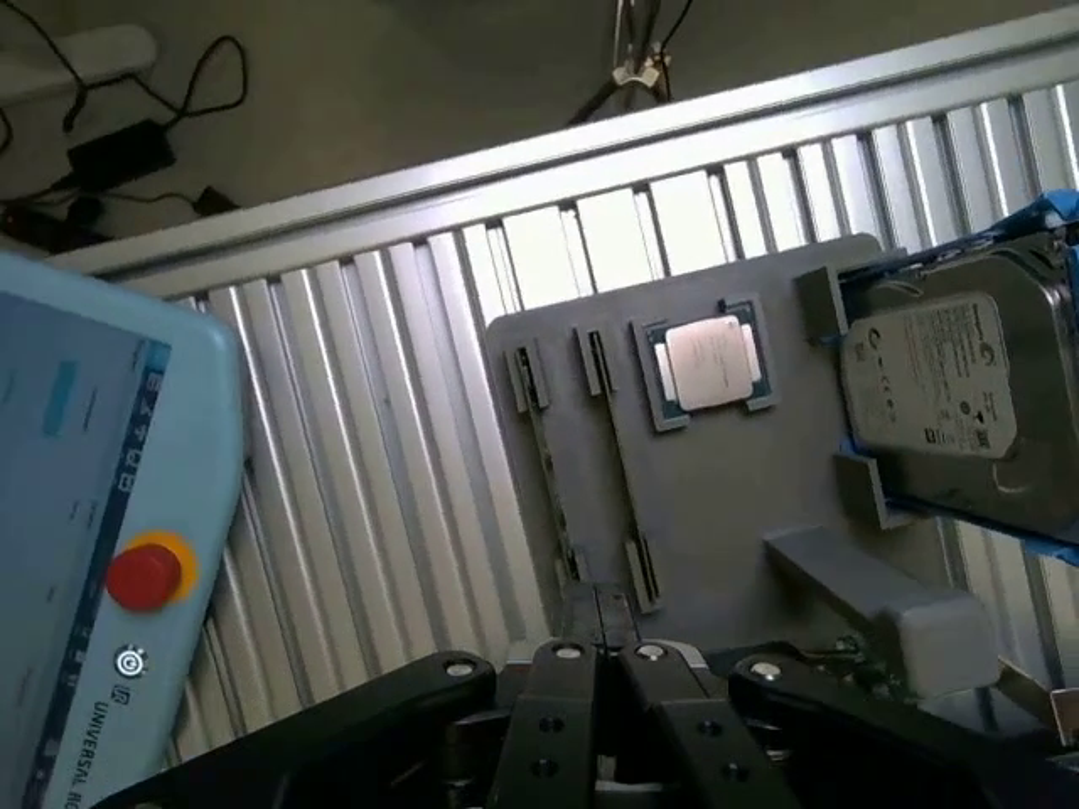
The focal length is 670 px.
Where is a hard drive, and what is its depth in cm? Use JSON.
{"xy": [936, 395], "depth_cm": 26.0}
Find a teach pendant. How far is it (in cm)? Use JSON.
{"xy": [78, 506], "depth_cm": 32.2}
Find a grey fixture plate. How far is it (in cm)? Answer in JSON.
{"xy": [708, 506], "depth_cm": 34.4}
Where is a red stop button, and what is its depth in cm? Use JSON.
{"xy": [147, 572], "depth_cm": 30.0}
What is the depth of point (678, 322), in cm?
34.0
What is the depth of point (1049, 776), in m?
0.08
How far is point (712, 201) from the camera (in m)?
0.35
